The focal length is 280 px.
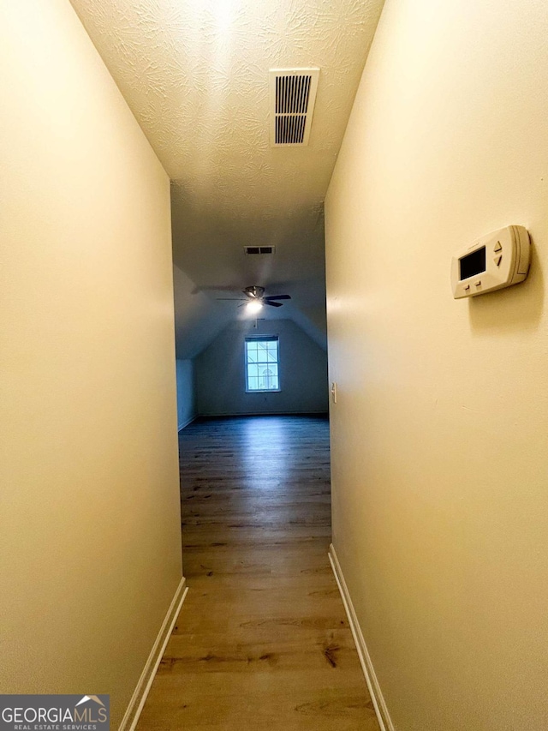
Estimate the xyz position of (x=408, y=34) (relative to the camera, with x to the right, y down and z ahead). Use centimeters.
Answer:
(34, -84, 71)

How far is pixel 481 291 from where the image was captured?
1.53 ft

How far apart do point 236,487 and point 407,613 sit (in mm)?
2579

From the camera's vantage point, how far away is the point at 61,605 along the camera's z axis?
733 mm

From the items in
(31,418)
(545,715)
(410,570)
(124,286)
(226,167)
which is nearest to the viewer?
(545,715)

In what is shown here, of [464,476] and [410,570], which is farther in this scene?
[410,570]

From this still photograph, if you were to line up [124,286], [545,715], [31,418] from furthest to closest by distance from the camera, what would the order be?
1. [124,286]
2. [31,418]
3. [545,715]

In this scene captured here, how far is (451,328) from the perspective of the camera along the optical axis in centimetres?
59

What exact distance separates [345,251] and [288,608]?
1.94 metres

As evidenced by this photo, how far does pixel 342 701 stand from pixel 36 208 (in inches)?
77.3

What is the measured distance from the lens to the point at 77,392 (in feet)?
2.66

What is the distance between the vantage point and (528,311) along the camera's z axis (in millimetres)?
411

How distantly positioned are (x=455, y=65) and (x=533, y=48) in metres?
0.21

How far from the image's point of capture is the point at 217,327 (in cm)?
679

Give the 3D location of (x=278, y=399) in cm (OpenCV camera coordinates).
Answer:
(13, 95, 780)

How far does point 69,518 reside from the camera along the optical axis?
770 mm

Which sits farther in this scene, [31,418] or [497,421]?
[31,418]

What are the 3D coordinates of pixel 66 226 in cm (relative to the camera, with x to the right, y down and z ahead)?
(-58, -39, 78)

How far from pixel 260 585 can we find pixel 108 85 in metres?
2.51

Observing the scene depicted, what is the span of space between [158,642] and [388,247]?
191 centimetres

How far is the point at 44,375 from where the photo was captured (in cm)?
69

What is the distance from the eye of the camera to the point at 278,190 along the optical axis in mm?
1784
